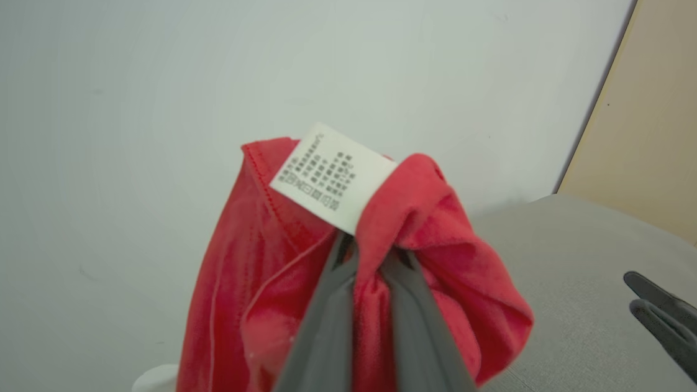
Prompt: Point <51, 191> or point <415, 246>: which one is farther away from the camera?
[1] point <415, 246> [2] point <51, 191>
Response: 2

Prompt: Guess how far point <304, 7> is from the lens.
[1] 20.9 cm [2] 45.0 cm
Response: 2

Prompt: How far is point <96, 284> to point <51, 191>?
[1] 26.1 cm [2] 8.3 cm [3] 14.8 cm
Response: 3

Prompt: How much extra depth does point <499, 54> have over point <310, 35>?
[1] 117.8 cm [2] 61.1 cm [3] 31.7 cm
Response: 3

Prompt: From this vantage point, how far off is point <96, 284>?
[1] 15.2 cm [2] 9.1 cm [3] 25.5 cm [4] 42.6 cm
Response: 4

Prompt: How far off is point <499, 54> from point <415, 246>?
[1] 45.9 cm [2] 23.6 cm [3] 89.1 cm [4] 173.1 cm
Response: 3

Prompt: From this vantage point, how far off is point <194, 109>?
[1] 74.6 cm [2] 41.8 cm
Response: 2

